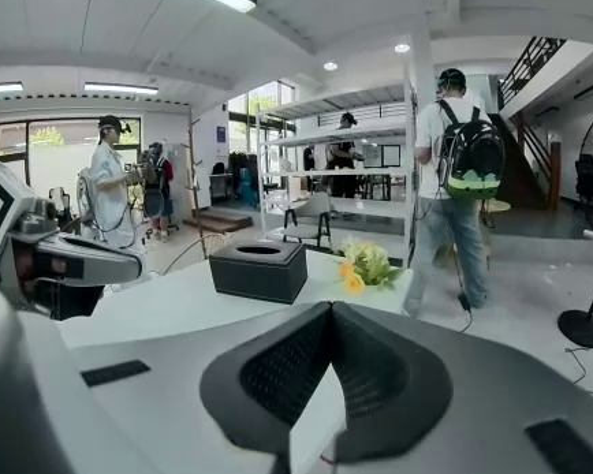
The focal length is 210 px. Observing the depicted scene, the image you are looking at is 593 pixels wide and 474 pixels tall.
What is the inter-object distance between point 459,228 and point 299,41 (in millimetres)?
2907

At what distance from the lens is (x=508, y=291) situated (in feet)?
3.99

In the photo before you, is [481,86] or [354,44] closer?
[354,44]

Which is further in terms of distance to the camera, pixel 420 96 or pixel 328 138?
pixel 328 138

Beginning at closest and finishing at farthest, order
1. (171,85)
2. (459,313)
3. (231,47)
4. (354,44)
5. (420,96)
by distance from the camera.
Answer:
(459,313), (420,96), (354,44), (231,47), (171,85)

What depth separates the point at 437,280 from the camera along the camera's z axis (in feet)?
5.43

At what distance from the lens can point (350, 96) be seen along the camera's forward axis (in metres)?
1.86

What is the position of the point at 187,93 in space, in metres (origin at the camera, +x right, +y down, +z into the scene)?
(-2.596, -3.096, 3.866)

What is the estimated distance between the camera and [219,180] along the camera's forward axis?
18.505ft

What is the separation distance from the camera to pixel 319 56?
2.27 metres

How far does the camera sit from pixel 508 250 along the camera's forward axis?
1661 millimetres

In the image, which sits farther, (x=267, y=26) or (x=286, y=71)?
(x=286, y=71)

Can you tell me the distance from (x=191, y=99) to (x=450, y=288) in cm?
611.3

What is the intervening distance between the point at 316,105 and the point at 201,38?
1875 millimetres

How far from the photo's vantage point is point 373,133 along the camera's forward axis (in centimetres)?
188.0

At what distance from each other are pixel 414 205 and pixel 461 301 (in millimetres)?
1116

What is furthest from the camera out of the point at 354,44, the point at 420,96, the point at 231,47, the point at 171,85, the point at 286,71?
the point at 171,85

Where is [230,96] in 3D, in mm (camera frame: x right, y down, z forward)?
(-1477, -2822, 3679)

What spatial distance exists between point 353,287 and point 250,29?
3.14 metres

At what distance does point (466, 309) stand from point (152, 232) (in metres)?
4.98

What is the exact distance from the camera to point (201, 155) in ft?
16.68

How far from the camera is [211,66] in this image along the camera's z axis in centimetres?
276.5

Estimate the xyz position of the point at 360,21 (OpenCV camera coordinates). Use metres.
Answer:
(0.646, -2.574, 1.603)
